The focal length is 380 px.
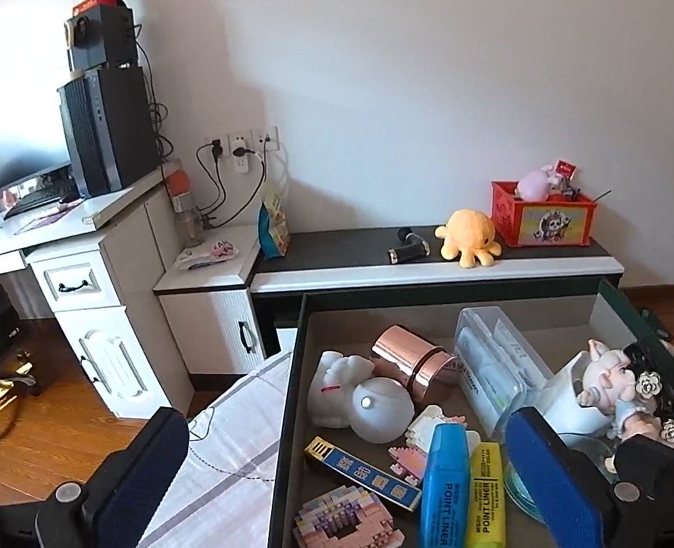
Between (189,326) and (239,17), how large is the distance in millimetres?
1003

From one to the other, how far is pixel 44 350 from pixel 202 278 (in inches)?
49.15

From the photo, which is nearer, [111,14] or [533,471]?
[533,471]

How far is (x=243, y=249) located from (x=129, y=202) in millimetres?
379

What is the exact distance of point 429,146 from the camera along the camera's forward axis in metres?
1.20

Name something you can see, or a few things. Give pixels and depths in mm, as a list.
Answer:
- low cabinet [434,270]: 1042 mm
- yellow highlighter [486,513]: 169 mm
- white rabbit lamp [360,398]: 224 mm
- striped round table [204,488]: 214 mm
- copper cup [413,357]: 249 mm
- brick donut [347,532]: 169 mm

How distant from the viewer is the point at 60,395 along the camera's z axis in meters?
1.24

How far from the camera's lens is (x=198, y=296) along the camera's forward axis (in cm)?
104.7

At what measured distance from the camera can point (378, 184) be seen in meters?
1.27

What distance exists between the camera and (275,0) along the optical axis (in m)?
0.98

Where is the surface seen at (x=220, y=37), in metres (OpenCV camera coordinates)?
(-0.378, -0.772, 1.035)

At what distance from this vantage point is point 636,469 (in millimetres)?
83

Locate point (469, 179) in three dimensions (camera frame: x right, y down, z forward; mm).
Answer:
(458, -331, 1250)

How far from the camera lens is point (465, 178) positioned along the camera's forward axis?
1.25 meters

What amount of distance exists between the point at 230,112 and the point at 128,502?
1.27 m

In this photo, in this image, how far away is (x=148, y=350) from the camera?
1.00 metres

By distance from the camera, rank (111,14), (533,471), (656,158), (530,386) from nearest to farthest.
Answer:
(533,471), (530,386), (111,14), (656,158)

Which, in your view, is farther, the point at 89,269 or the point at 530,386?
the point at 89,269
